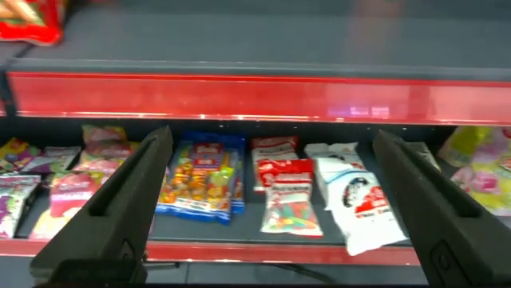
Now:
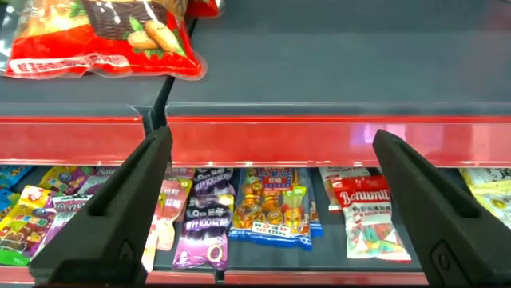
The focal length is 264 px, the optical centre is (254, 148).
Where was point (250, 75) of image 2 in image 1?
[99, 44]
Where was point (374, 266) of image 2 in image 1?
[285, 239]
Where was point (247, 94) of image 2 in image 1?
[85, 57]
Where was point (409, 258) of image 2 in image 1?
[320, 234]
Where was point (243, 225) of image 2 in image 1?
[167, 200]
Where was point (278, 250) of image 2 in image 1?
[198, 224]
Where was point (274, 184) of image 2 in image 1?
[203, 165]
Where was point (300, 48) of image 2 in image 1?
[158, 24]
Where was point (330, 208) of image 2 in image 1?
[255, 188]
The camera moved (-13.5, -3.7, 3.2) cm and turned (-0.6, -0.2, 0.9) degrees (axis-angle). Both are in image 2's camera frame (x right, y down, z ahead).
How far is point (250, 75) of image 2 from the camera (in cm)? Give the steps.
Same point in image 1: (99, 44)
Lens distortion: small
Corrected for the turn = (99, 44) rotated by (0.6, 0.2, -0.9) degrees = (98, 43)
Parallax in x = 98 - 250 = -152 px
Pixels from centre = 98 - 254 = -156 px
Depth = (focal length * move right - pixels from centre * move ahead) / parallax = (264 * (-13.5) - (-156) * 3.2) / (-152) = (-3564 - (-499.2)) / (-152) = -3064.8 / (-152) = 20.2 cm
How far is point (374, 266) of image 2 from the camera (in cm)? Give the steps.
Same point in image 1: (285, 239)
Lens distortion: small
Corrected for the turn = (285, 239) rotated by (0.6, 0.2, -0.9) degrees = (287, 235)
Parallax in x = 287 - 374 = -87 px
Pixels from centre = 287 - 254 = 33 px
Depth = (focal length * move right - pixels from centre * move ahead) / parallax = (264 * (-13.5) - 33 * 3.2) / (-87) = (-3564 - 105.6) / (-87) = -3669.6 / (-87) = 42.2 cm
